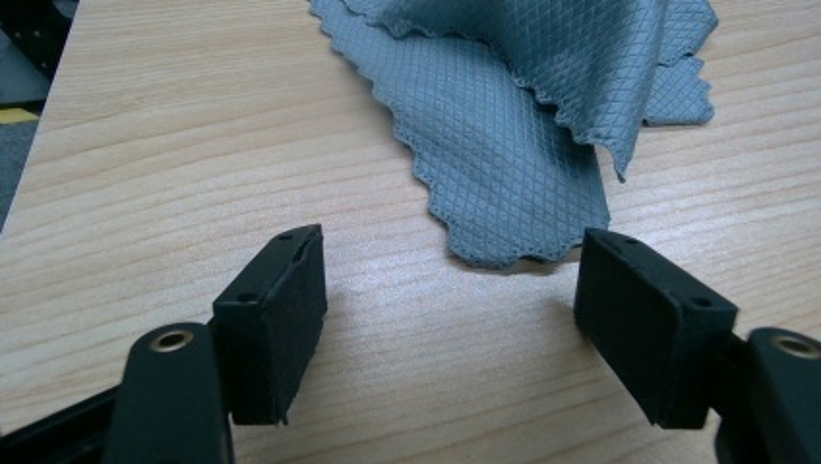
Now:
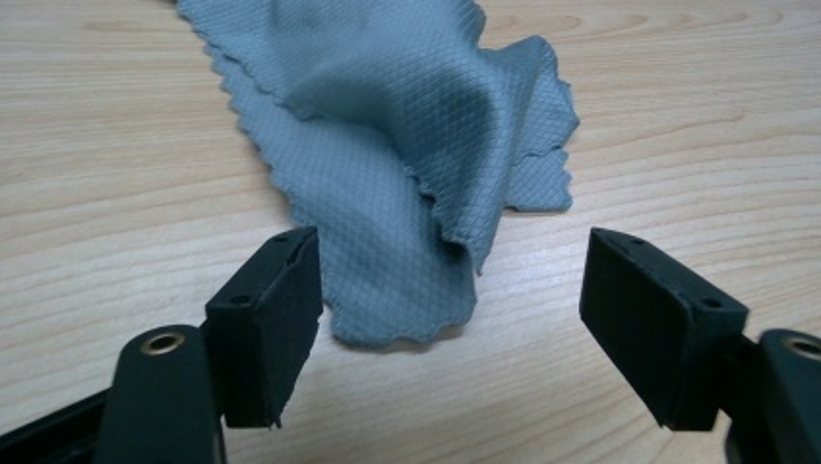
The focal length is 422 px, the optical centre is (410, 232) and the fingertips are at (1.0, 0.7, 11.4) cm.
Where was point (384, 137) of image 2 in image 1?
[489, 50]
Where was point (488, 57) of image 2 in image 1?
out of view
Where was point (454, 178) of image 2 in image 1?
[581, 79]
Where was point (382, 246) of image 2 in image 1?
[498, 160]
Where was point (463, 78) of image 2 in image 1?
out of view
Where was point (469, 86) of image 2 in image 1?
out of view
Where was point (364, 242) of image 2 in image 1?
[478, 156]
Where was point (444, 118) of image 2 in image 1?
[568, 12]
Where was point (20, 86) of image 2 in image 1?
[123, 23]
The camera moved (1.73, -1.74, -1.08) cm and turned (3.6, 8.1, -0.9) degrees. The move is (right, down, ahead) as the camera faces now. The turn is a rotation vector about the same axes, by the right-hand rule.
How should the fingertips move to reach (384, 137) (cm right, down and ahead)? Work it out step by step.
Same point in image 1: (489, 50)
Lens distortion: small
With the camera's turn undone = (489, 50) rotated by (-3.6, -8.1, 0.9) degrees = (430, 84)
Parallax in y = 84 - 137 = -53 px
Pixels from centre = 84 - 232 = -148 px
Depth = (focal length * move down - pixels from centre * move ahead) / parallax = (422 * (-1.74) - (-148) * (-1.08)) / (-53) = (-734.28 - 159.84) / (-53) = -894.12 / (-53) = 16.9 cm
Right of the camera = (x - centre x) * depth / focal length = (384 - 410) * 16.9 / 422 = -1.0 cm
Down from the camera = (y - centre y) * depth / focal length = (137 - 232) * 16.9 / 422 = -3.8 cm
From the fingertips = (right, down, depth) - fingertips = (-1.0, -3.8, 16.9) - (1.0, 0.7, 11.4) = (-2.0, -4.5, 5.5) cm
Between the fingers? no
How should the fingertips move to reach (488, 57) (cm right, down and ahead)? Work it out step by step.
Same point in image 1: out of view, so can't triangulate
Depth by eye ≈ 14.7 cm
Right of the camera = (x - centre x) * depth / focal length = (488 - 410) * 14.7 / 422 = 2.7 cm
Down from the camera = (y - centre y) * depth / focal length = (57 - 232) * 14.7 / 422 = -6.1 cm
From the fingertips = (right, down, depth) - fingertips = (2.7, -6.1, 14.7) - (1.0, 0.7, 11.4) = (1.7, -6.8, 3.3) cm
Between the fingers? no
